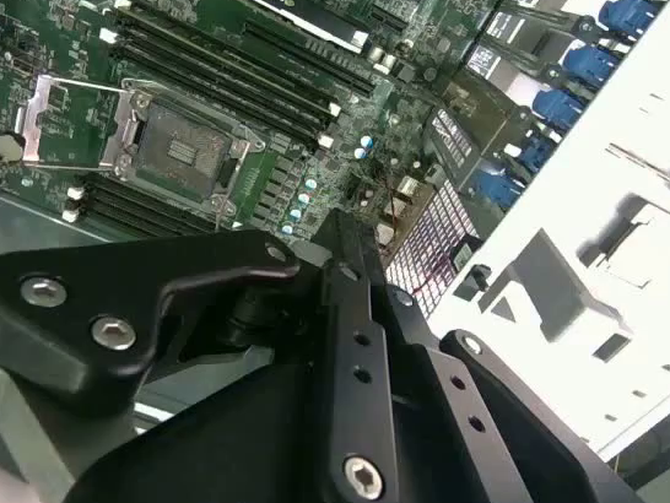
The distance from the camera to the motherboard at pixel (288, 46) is 0.308 metres.
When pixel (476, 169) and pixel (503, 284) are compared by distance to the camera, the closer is pixel (476, 169).
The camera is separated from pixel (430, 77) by 0.318 metres.
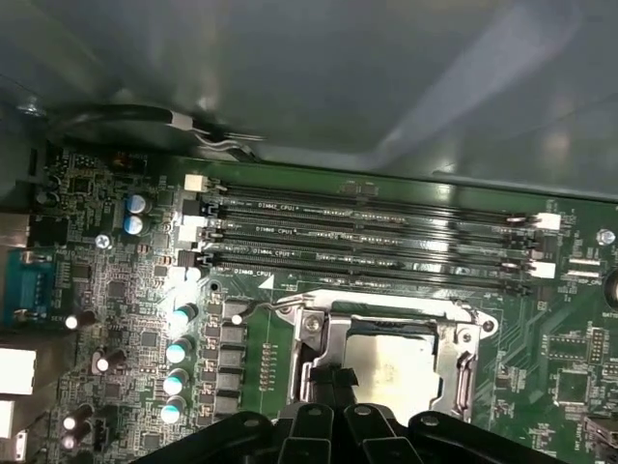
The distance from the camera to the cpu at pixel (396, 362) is 0.168 metres.
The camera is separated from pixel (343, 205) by 0.172 metres.
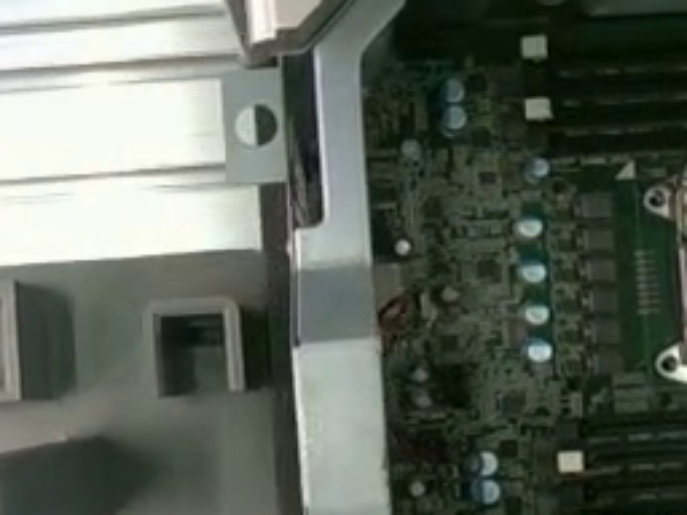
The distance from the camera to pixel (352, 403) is 0.204 metres.
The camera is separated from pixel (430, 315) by 0.356 metres.
